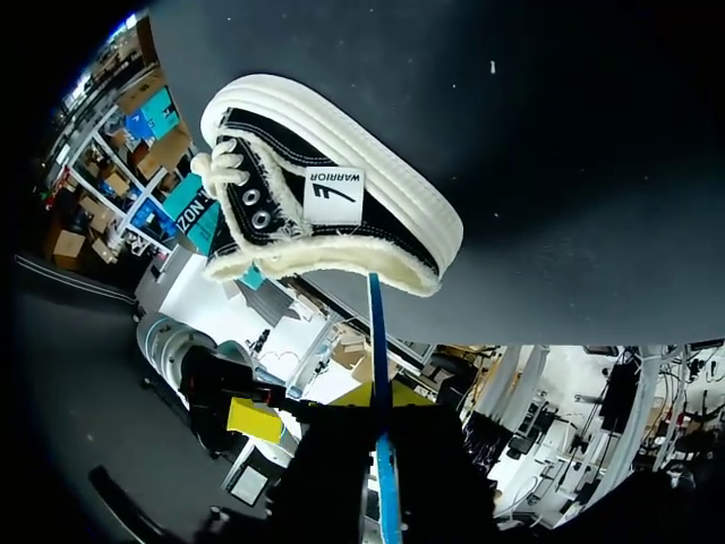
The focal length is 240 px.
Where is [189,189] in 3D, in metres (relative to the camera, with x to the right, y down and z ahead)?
(-0.417, -0.220, 0.371)

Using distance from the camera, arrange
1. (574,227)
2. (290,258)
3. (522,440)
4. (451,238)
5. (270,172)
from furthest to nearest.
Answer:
(522,440)
(290,258)
(451,238)
(270,172)
(574,227)

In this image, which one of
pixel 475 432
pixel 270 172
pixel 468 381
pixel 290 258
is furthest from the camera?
pixel 468 381

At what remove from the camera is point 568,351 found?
1395 millimetres

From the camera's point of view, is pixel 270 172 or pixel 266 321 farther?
pixel 266 321

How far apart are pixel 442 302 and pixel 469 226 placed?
6.05 inches

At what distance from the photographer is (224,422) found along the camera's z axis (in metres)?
0.182

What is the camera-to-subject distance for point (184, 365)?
17.2 cm

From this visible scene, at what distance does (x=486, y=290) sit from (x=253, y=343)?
1.888 metres

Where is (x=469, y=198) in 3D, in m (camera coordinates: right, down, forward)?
(0.057, -0.056, 0.134)

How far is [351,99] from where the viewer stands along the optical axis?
0.365ft

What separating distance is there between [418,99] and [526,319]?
8.24 inches

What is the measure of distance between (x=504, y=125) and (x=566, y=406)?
3.997 meters

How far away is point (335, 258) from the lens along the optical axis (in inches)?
7.61

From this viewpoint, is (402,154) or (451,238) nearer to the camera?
(402,154)

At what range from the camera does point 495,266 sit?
0.566 ft

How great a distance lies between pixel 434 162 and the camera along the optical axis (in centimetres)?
12.6

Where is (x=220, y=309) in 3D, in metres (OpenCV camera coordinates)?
(-2.281, 0.305, 2.903)

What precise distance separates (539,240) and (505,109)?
8.4cm

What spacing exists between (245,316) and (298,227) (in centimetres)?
341.9

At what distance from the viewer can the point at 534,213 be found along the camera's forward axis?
0.359 feet

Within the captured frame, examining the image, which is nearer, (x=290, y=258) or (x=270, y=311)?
(x=290, y=258)

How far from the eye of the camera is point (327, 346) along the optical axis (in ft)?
5.645
